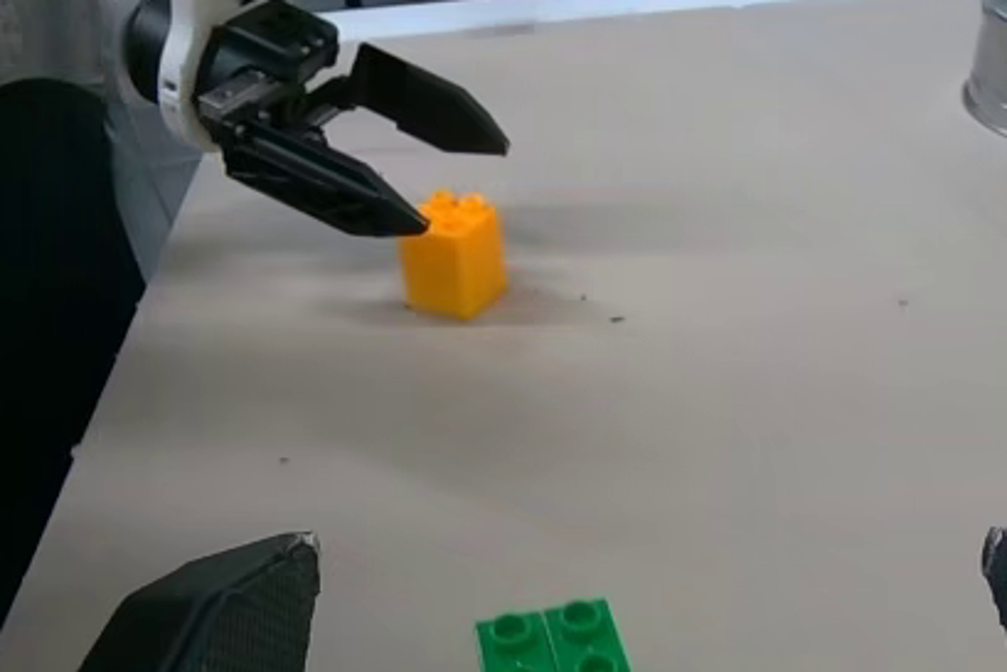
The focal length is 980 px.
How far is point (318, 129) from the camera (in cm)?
37.7
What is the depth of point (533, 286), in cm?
40.5
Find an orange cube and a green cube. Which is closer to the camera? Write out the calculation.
Orange cube: at (456, 272), depth ~ 37.2 cm
Green cube: at (587, 648), depth ~ 20.2 cm
Compare the depths: 20.2 < 37.2
Closer: green cube
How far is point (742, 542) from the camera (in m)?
0.273
